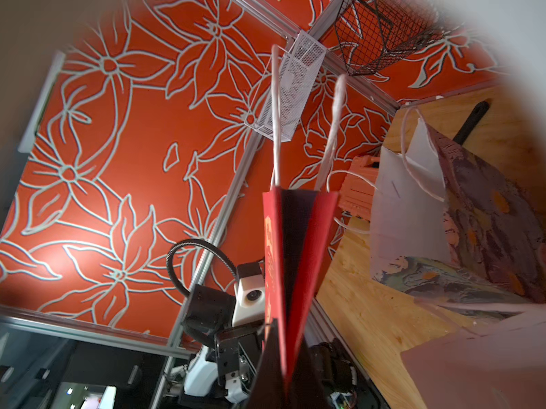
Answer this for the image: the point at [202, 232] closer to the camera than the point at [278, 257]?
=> No
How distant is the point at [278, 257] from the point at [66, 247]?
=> Looks like 846 mm.
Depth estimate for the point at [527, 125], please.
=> That's 422 mm.
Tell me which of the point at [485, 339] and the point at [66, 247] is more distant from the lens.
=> The point at [66, 247] lies farther out.
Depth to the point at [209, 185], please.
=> Roughly 741 mm.
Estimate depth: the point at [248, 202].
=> Depth: 782 mm.
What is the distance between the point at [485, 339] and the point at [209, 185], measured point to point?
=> Approximately 691 mm.
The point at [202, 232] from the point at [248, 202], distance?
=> Close to 175 mm.
